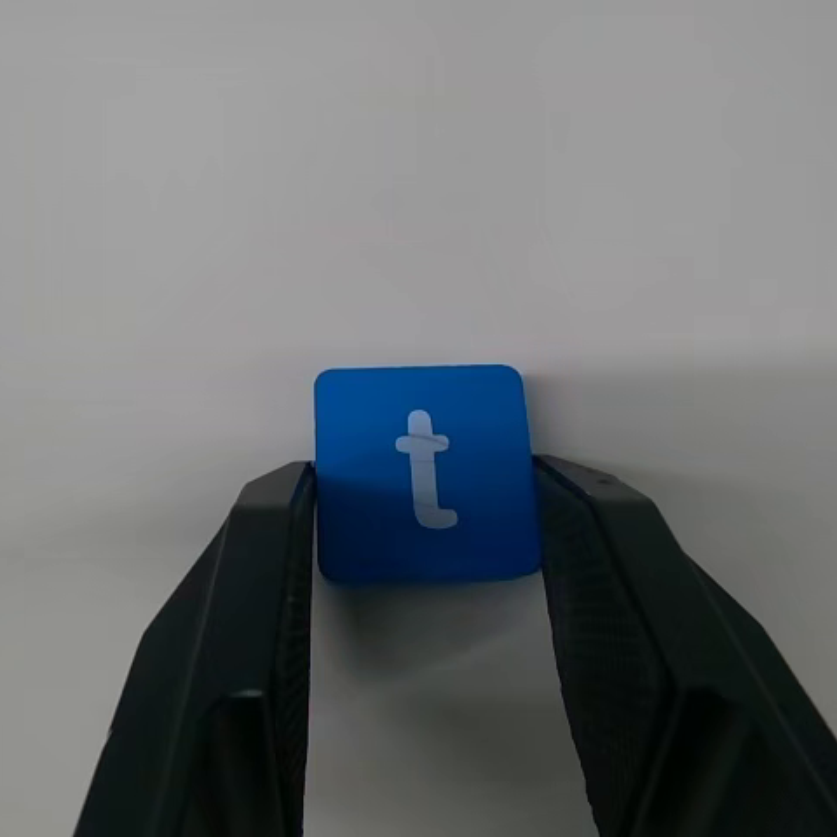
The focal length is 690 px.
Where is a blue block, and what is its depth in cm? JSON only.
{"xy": [422, 445], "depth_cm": 9.8}
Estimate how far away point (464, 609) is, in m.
0.108
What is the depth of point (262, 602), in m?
0.066
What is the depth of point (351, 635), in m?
0.107
